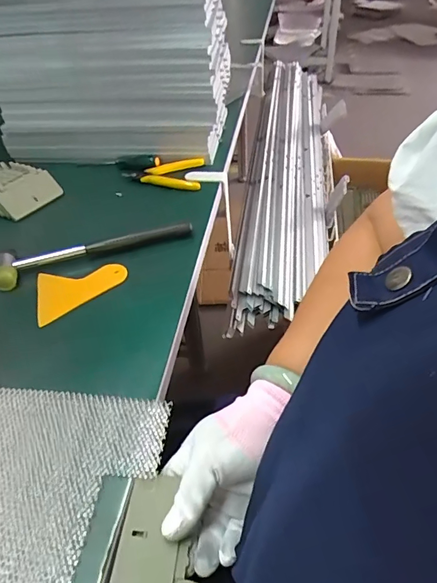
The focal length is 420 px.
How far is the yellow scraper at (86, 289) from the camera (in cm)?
48.2
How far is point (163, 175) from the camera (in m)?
0.64
